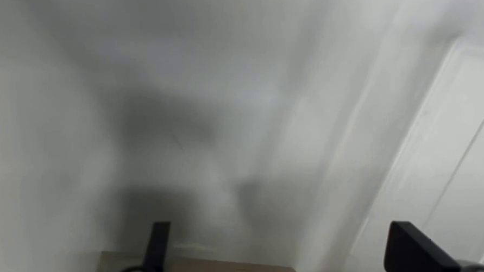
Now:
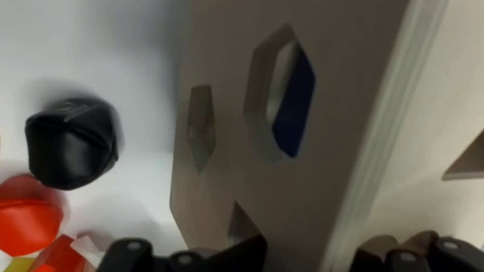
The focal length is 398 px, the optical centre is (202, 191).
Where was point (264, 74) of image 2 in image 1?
out of view
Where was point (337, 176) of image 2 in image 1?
out of view
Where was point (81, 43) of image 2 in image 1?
out of view
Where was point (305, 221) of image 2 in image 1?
out of view
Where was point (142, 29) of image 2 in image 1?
[32, 242]
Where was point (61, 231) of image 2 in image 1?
out of view
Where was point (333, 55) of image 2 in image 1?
out of view
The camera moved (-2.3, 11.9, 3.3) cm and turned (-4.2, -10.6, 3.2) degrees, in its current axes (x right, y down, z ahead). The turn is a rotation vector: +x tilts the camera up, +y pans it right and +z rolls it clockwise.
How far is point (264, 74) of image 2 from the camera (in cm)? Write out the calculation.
Same point in image 1: out of view, so can't triangulate
Depth by eye ≈ 13.6 cm
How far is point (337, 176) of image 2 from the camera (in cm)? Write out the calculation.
Same point in image 1: out of view, so can't triangulate
Depth by eye ≈ 9.7 cm
